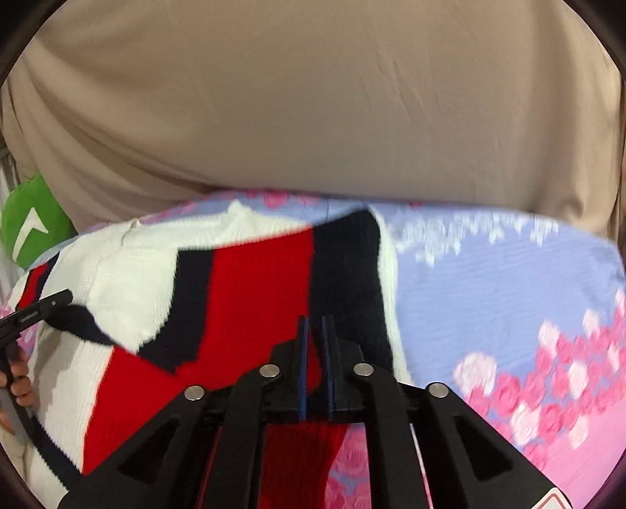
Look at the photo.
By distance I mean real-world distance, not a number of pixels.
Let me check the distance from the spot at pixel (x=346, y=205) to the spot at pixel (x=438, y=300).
17.0 cm

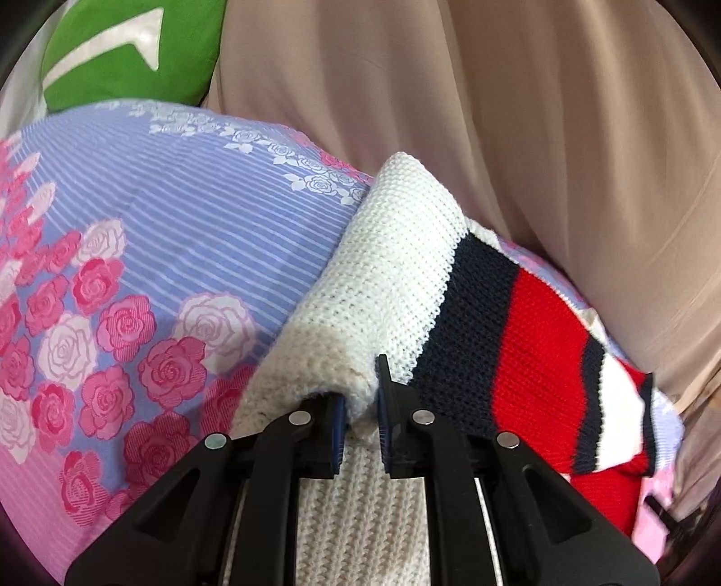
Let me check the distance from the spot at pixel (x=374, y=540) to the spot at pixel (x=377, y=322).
9.5 cm

